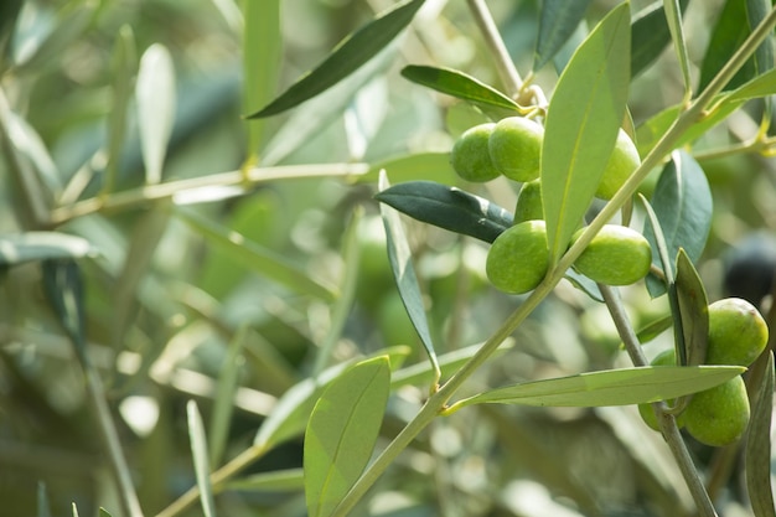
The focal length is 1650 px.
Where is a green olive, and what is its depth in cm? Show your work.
Pixel: (615, 256)
Edge pixels: (574, 262), (651, 256)
Apparent size = √((651 - 574)² + (262 - 256)²) = 77 px
Physical size ≈ 1.7 cm
Distance = focal length · physical size / apparent size = 1650 · 1.7 / 77 = 36.4 cm
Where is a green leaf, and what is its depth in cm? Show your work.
Pixel: (610, 386)
Edge pixels: (451, 408), (744, 368)
Apparent size = √((744 - 451)² + (408 - 368)²) = 296 px
Physical size ≈ 6.7 cm
Distance = focal length · physical size / apparent size = 1650 · 6.7 / 296 = 37.3 cm
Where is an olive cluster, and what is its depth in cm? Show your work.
Pixel: (528, 226)
Edge pixels: (464, 134), (630, 283)
Apparent size = √((630 - 464)² + (283 - 134)²) = 223 px
Physical size ≈ 5.1 cm
Distance = focal length · physical size / apparent size = 1650 · 5.1 / 223 = 37.7 cm
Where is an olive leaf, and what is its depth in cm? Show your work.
Pixel: (448, 208)
Edge pixels: (378, 192), (511, 225)
Apparent size = √((511 - 378)² + (225 - 192)²) = 137 px
Physical size ≈ 3.3 cm
Distance = focal length · physical size / apparent size = 1650 · 3.3 / 137 = 39.7 cm
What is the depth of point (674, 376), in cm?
36.5
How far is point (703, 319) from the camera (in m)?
0.382
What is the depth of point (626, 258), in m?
0.368
